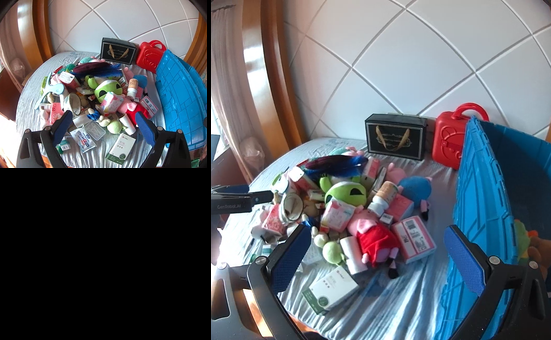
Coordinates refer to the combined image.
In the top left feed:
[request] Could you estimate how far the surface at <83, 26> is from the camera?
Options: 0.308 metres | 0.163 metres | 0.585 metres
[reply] 0.585 metres
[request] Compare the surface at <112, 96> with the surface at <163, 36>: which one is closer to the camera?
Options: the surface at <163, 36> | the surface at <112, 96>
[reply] the surface at <112, 96>
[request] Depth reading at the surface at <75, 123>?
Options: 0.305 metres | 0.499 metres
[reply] 0.305 metres
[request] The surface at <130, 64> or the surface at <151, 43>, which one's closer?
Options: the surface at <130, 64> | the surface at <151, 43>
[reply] the surface at <151, 43>
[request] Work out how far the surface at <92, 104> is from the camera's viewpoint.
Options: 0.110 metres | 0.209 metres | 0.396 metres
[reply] 0.396 metres
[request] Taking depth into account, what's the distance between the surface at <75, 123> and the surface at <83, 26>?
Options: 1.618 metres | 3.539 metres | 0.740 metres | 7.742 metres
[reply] 0.740 metres
